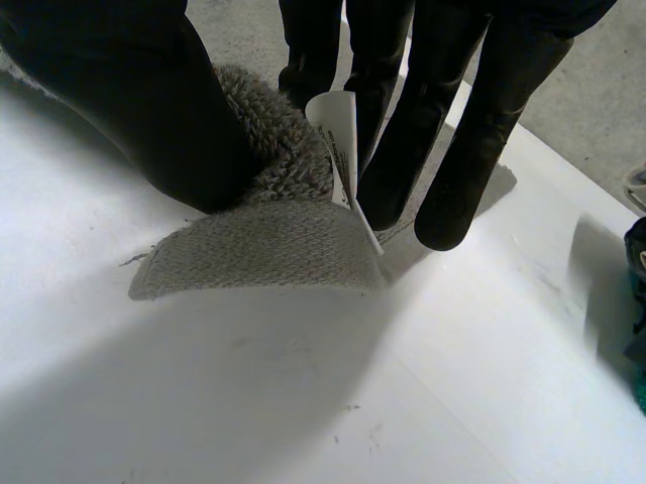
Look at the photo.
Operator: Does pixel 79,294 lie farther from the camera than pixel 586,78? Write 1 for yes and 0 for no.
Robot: 0
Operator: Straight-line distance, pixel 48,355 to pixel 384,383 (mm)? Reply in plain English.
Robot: My estimate is 110 mm.
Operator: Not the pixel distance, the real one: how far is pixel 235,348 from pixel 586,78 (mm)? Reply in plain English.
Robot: About 606 mm.
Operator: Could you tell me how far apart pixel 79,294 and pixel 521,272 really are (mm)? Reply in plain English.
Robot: Close to 249 mm.
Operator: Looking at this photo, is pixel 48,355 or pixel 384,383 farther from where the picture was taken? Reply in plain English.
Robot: That's pixel 384,383.
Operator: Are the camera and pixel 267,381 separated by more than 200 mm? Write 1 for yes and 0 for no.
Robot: 0
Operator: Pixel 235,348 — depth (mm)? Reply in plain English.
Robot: 133 mm or so.
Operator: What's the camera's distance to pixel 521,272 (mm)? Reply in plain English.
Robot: About 260 mm from the camera.
